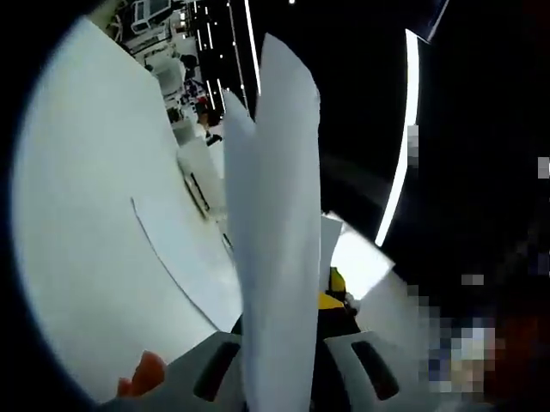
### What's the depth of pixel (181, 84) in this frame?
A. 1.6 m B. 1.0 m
A. 1.6 m

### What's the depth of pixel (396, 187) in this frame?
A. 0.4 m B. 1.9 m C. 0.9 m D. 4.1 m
B. 1.9 m

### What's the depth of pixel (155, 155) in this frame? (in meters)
0.3 m.

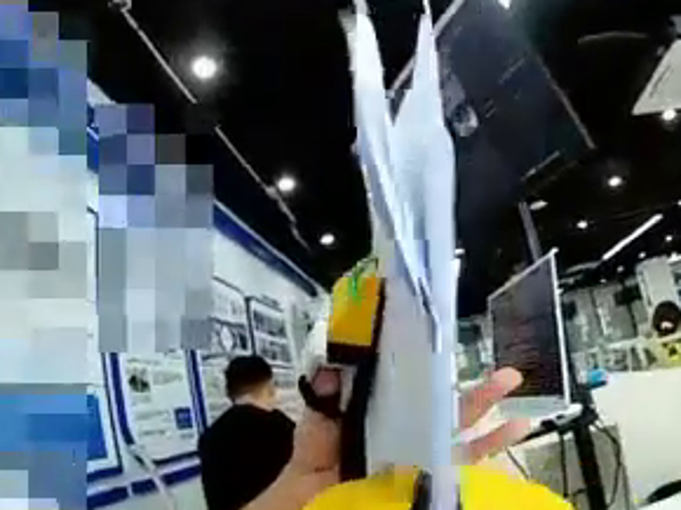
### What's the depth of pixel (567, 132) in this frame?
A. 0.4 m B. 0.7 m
B. 0.7 m

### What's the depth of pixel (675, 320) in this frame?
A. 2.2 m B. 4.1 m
A. 2.2 m

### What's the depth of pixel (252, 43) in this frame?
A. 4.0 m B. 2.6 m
B. 2.6 m

